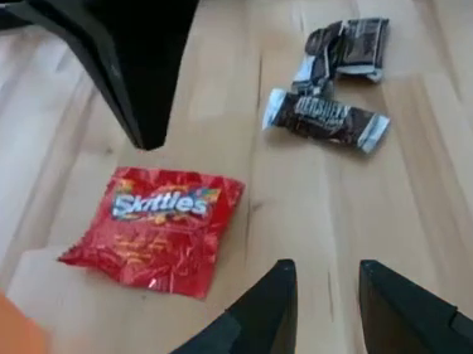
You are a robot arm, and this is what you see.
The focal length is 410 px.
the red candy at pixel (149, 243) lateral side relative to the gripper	Left
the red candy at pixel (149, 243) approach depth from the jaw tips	10.1 cm
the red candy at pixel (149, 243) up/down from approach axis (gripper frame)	Down 3.8 cm
